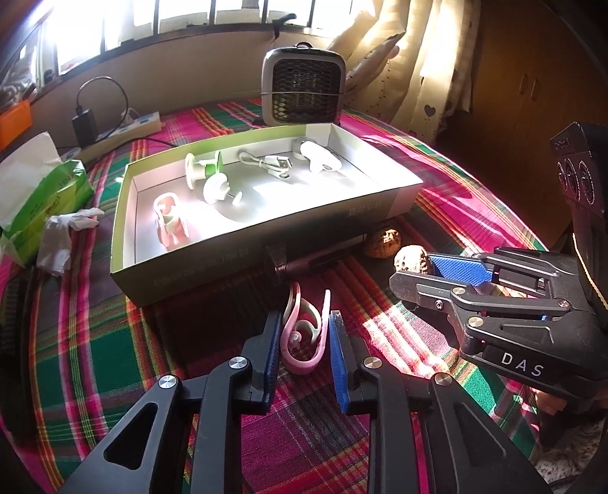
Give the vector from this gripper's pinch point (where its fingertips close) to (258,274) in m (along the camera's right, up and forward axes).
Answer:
(-0.028, 0.024, 0.018)

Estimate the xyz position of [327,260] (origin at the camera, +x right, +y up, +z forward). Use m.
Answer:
(0.014, -0.001, 0.136)

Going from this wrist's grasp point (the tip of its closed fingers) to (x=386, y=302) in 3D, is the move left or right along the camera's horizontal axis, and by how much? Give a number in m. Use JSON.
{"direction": "right", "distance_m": 0.055}

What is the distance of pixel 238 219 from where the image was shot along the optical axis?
0.580 ft

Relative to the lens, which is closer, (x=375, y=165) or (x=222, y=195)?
(x=222, y=195)

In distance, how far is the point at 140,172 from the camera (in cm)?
18.1

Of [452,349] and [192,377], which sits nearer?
[192,377]

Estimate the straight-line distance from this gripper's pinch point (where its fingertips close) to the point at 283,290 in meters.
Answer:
0.023

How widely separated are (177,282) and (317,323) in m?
0.083

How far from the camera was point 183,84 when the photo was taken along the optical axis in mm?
391

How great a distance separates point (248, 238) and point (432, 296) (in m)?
0.106

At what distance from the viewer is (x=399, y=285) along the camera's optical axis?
0.136 meters

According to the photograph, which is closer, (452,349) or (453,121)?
(452,349)

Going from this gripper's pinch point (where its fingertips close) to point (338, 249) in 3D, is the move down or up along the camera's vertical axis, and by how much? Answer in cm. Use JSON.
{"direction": "up", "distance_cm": 4.0}

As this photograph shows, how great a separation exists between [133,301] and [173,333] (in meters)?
0.032

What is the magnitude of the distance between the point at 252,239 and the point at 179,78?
553mm

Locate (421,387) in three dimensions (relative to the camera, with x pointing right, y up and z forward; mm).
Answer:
(42, -45, 66)

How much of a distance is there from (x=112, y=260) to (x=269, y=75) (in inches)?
11.51

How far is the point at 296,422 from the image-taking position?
9.4 centimetres

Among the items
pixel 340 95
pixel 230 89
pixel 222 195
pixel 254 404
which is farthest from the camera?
pixel 230 89

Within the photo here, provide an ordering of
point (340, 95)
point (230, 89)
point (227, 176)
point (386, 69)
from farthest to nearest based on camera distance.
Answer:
point (386, 69)
point (230, 89)
point (340, 95)
point (227, 176)

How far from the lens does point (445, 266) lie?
0.141m

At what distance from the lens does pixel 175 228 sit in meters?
0.152

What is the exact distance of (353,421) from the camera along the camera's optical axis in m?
0.096

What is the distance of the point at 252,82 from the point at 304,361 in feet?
2.127

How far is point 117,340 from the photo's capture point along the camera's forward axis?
10.5cm

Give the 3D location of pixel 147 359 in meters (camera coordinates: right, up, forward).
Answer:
(-0.089, -0.057, 0.103)
